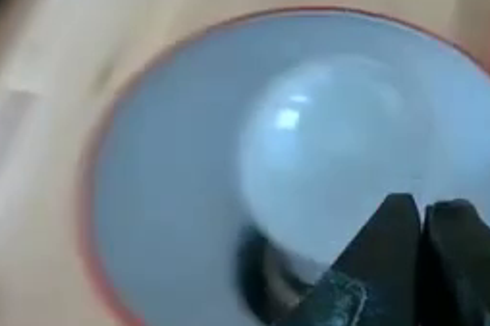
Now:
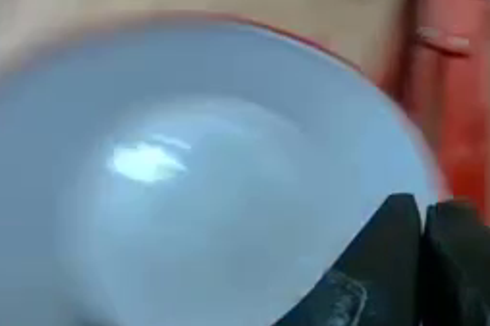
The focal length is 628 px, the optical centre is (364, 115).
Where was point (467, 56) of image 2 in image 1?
moved
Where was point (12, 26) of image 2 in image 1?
[22, 141]
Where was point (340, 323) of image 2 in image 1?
on the gripper
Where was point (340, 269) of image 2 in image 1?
on the gripper
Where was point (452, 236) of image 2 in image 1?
on the gripper
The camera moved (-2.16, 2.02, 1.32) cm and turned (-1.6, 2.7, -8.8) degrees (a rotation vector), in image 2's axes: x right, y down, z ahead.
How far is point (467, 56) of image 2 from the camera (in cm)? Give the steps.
Match in image 1: it moved, so can't triangulate
Estimated depth ≈ 30.0 cm
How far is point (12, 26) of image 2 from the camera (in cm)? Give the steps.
Match in image 1: (22, 141)
Lens distortion: small
With the camera's turn undone = (22, 141) rotated by (1.6, -2.7, 8.8) degrees = (-16, 68)
Shift in y = 68 - 26 = 42 px
Pixels from centre = 68 - 115 = -47 px
Depth = (focal length * move down - pixels from centre * move ahead) / shift = (628 * 2.02 - (-47) * 1.32) / 42 = (1268.56 - (-62.04)) / 42 = 1330.6 / 42 = 31.7 cm
